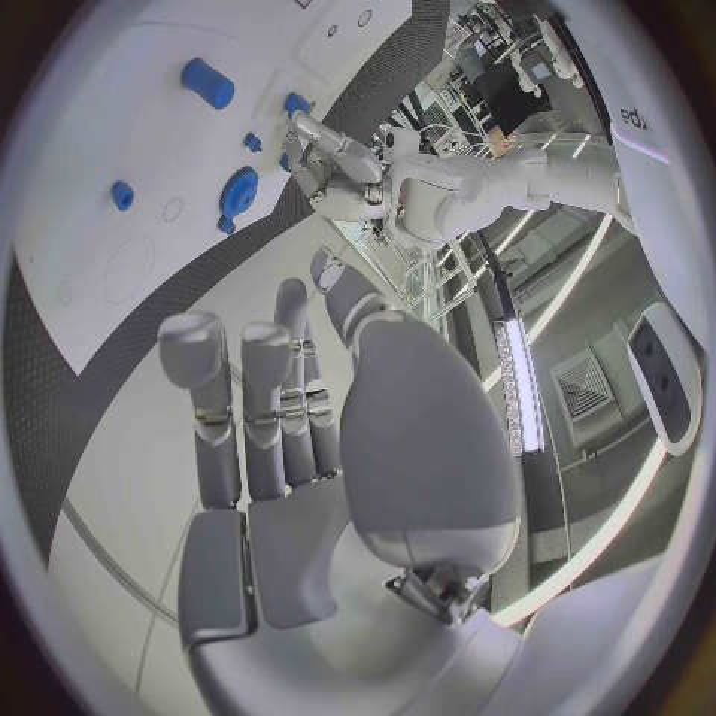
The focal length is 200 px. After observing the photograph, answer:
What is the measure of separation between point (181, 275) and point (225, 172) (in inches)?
5.55

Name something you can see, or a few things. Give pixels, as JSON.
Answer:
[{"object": "blue cylinder", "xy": [206, 84]}, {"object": "task board", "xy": [90, 194]}]

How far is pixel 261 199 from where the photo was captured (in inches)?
11.76

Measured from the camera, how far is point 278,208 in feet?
1.32

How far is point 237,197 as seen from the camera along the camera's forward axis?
0.680ft

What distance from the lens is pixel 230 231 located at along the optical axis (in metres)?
0.24

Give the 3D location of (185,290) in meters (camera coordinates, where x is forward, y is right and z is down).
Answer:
(0.266, -0.278, -0.092)

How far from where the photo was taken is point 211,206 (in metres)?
0.19

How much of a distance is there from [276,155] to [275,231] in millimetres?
294

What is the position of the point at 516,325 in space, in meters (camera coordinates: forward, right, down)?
(0.555, 0.570, -0.089)

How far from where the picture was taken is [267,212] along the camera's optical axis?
1.187ft

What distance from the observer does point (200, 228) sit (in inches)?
7.92

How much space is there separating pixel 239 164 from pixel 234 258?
0.778 ft

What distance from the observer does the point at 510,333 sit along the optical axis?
567mm
